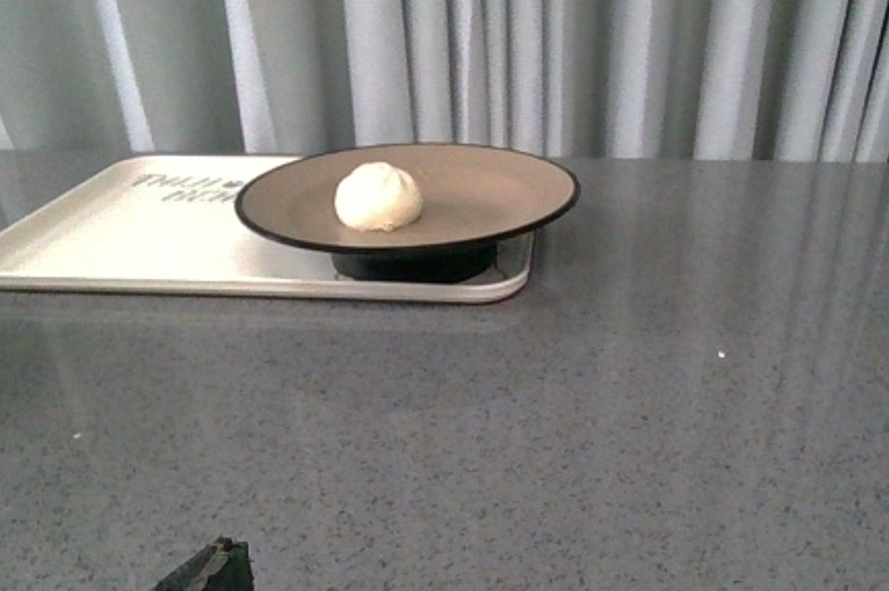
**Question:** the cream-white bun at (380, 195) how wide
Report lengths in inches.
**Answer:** 2.2 inches

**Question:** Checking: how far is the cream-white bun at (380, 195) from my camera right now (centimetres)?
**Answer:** 53.2 centimetres

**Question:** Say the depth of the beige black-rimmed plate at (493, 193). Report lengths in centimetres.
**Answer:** 59.8 centimetres

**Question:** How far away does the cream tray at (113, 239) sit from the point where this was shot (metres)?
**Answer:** 0.601 metres

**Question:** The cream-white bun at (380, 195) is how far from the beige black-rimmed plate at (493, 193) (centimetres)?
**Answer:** 10.0 centimetres

